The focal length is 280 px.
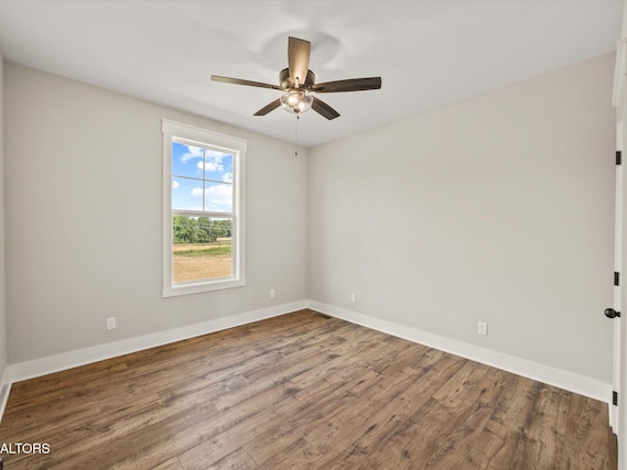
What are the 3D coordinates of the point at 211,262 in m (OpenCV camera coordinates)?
(-1.38, 0.37, 3.69)

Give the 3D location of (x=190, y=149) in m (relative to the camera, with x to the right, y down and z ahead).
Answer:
(-1.55, -1.08, 3.46)

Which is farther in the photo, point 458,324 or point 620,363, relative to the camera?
point 458,324

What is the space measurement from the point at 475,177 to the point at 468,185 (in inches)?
3.7

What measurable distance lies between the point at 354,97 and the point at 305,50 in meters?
1.29

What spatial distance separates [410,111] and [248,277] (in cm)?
298

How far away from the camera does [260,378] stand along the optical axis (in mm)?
2498

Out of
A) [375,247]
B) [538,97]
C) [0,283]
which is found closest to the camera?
[0,283]

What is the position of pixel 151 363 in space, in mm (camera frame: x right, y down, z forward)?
(-1595, 1267, 2691)

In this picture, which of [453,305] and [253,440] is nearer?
[253,440]

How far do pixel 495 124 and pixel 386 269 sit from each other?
6.40ft

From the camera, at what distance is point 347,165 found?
13.6ft

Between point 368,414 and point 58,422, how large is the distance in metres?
2.15

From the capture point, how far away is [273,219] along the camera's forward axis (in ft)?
14.0

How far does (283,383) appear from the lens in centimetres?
242

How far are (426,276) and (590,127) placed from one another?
1894 millimetres

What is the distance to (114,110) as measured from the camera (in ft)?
9.16

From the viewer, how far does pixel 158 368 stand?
261cm

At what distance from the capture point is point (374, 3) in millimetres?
1770

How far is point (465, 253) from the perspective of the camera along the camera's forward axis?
9.87 ft

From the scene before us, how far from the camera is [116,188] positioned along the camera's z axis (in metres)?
2.81

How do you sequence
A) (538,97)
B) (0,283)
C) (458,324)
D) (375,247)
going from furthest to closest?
(375,247) → (458,324) → (538,97) → (0,283)
